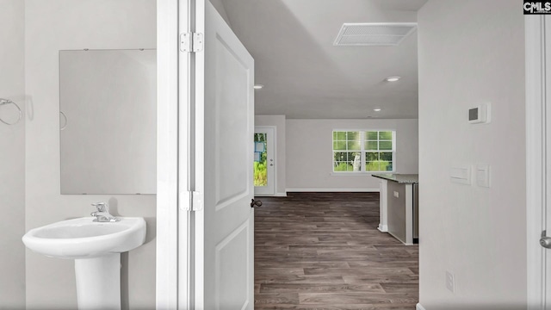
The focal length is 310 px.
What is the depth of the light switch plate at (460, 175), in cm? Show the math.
Opposite edges: (449, 174), (471, 174)
True size ≈ 12.1 cm
Size in the image = 471 - 449 = 22 px
Distance from the camera = focal length · true size / size in the image = 310 · 12.1 / 22 = 170.5 cm
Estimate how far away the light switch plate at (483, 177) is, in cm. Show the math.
Opposite edges: (482, 164), (482, 187)
True size ≈ 11.3 cm
Size in the image = 187 - 164 = 23 px
Distance from the camera = focal length · true size / size in the image = 310 · 11.3 / 23 = 152.3 cm
